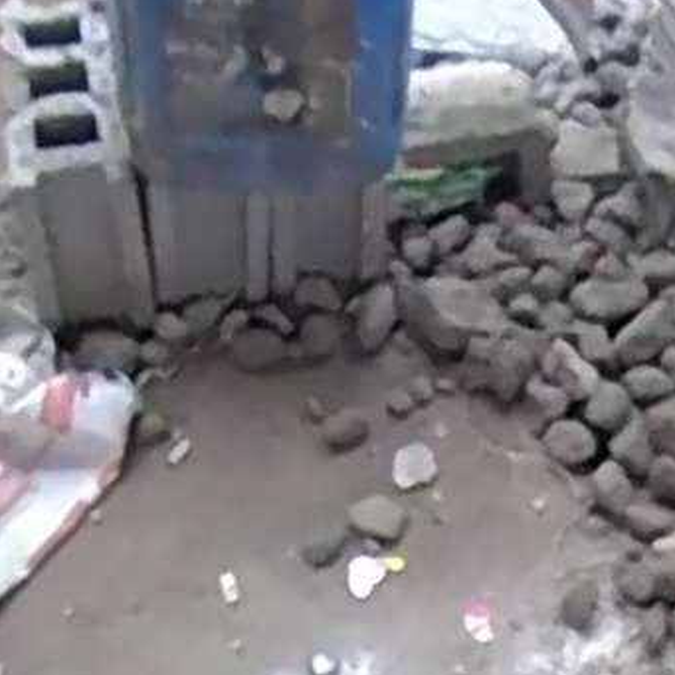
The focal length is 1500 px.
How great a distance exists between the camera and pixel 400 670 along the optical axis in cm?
137.0

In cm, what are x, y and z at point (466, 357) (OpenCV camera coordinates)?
(14.1, 2.2, 164.1)

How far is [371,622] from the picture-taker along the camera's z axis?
1.408 meters

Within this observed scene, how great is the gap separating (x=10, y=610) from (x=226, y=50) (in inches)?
22.13

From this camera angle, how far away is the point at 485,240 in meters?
1.738

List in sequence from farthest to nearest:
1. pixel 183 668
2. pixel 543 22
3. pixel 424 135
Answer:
pixel 543 22 → pixel 424 135 → pixel 183 668

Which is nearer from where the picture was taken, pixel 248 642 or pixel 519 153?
pixel 248 642

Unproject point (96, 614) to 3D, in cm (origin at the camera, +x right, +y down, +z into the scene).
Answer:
(-22.7, 26.1, 143.0)

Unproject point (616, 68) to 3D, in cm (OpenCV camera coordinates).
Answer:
(39.0, -37.6, 208.6)

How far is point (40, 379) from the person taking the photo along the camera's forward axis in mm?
1537

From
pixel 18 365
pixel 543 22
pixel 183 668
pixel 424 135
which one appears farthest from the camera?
pixel 543 22

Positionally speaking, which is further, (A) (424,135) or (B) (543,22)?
(B) (543,22)

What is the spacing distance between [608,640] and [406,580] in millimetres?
204

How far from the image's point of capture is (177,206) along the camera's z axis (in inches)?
64.67

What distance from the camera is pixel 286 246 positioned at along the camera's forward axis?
1.713 meters

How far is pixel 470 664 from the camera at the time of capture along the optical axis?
137.0cm

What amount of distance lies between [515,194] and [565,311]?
0.179 meters

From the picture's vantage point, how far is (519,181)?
70.88 inches

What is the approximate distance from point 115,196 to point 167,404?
0.227m

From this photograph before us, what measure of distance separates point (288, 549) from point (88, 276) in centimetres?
38.8

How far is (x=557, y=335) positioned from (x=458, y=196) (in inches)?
9.01

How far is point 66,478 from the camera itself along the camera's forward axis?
1.520 m
